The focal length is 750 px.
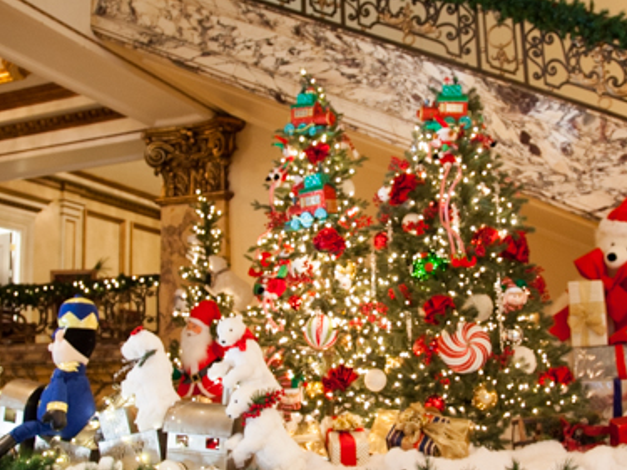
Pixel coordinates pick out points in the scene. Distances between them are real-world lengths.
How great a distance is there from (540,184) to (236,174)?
178 inches

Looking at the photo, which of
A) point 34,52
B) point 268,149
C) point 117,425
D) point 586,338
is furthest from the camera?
point 268,149

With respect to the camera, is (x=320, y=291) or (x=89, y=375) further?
(x=89, y=375)

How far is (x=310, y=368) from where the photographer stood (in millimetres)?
5075

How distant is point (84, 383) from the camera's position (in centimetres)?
389

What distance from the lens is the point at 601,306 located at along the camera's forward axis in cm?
533

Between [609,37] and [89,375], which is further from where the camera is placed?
[89,375]

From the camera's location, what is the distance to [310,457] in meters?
3.33

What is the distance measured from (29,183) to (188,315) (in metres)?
9.56

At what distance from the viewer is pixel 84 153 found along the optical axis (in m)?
10.7

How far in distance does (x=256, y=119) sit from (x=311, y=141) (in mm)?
4075

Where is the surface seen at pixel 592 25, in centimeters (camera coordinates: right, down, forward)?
(244, -183, 631)

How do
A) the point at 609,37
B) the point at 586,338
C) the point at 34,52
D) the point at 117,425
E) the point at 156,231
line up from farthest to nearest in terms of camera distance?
the point at 156,231
the point at 34,52
the point at 609,37
the point at 586,338
the point at 117,425

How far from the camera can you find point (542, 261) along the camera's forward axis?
838cm

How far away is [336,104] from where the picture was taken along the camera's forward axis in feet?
23.3

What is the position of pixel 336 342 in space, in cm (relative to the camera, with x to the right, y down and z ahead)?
(17, 73, 510)

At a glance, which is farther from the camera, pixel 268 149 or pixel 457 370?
pixel 268 149

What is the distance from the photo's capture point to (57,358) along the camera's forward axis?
375 cm

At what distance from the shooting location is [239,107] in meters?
9.30

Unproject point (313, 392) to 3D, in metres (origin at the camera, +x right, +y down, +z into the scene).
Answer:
(0.01, 1.04, 4.94)

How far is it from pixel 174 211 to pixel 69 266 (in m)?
6.73

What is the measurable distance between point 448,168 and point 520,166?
67.9 inches

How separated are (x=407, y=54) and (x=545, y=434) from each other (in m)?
3.75
